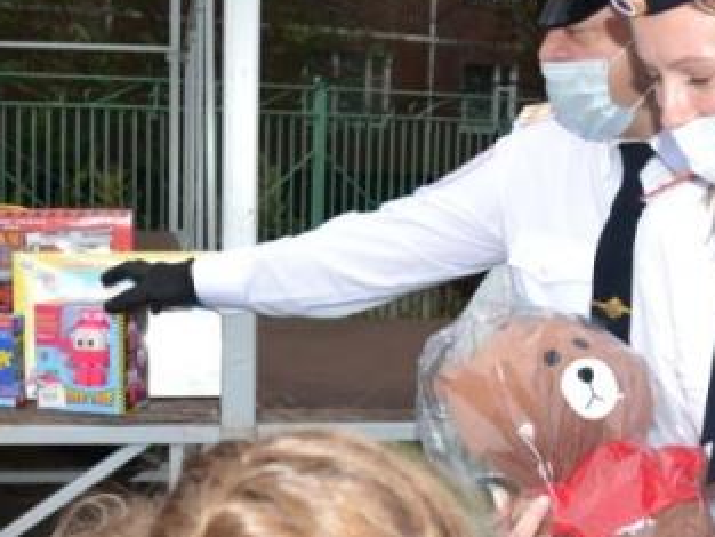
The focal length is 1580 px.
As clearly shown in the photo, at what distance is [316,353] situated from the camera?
520cm

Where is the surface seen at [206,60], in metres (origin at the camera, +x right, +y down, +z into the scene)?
(-0.64, -0.88, 6.77)

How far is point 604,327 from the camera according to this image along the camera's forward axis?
2148 millimetres

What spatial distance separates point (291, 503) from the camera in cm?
120

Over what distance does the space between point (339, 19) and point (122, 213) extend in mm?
18351

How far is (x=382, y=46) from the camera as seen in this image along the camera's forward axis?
22935mm

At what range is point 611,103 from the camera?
2.54 m

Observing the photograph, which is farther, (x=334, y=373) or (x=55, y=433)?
(x=334, y=373)

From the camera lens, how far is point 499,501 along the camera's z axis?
192 cm

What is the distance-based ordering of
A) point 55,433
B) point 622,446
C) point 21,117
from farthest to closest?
point 21,117 > point 55,433 > point 622,446

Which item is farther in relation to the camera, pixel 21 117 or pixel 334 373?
pixel 21 117

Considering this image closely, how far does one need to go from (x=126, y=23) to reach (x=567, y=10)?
1855cm

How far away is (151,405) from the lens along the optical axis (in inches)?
143

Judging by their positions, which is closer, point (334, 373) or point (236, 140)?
point (236, 140)

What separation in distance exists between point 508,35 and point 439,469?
2377cm

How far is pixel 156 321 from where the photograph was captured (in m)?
3.66

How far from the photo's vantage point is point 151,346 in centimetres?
365

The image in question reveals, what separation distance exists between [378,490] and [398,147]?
15.7 m

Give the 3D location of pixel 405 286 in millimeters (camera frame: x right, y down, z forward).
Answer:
(90, 35, 2981)

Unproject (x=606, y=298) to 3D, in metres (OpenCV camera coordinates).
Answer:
(0.36, 0.04, 2.27)

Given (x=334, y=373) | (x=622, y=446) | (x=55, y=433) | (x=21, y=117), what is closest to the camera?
(x=622, y=446)

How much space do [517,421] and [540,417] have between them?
29 millimetres

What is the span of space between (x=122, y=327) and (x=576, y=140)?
1283 millimetres
